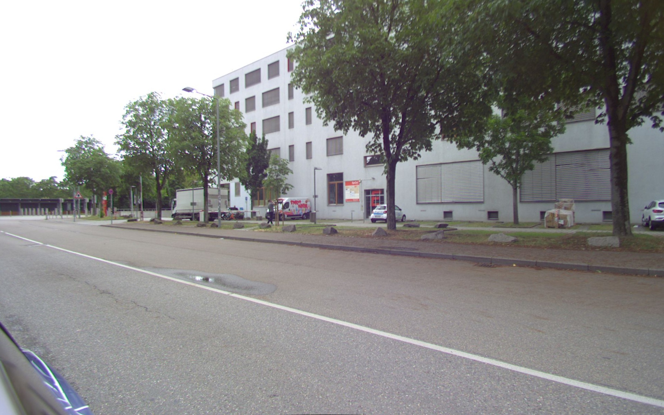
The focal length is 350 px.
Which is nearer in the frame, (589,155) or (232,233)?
(232,233)

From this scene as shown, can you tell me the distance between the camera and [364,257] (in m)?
10.2

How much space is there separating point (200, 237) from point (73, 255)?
649cm

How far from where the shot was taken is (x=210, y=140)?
2535 cm

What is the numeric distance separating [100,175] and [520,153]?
43.2 m

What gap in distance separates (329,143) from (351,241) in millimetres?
25974

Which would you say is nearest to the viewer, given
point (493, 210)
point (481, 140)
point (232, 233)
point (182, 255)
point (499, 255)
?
point (499, 255)

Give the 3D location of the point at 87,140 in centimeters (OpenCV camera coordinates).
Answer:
(-3276, -877, 4720)

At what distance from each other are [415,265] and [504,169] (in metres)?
17.0

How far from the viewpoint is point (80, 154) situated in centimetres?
4548

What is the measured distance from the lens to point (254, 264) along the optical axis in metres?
9.52

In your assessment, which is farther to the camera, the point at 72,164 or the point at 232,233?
the point at 72,164

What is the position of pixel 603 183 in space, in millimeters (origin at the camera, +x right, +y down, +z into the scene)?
(18395, -1457, 22915)

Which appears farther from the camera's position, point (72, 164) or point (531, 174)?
point (72, 164)

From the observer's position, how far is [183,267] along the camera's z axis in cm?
920

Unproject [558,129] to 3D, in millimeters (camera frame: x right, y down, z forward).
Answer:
(14213, -4567, 21188)

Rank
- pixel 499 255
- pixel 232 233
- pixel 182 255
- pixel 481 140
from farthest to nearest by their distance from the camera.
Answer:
pixel 481 140 → pixel 232 233 → pixel 182 255 → pixel 499 255

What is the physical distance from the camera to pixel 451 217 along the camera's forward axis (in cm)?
2967

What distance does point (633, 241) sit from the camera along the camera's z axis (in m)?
9.70

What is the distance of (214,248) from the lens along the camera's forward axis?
1306 centimetres

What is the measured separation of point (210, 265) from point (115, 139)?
25235mm

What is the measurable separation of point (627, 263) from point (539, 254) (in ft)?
5.93

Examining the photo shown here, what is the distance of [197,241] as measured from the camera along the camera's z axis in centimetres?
1617
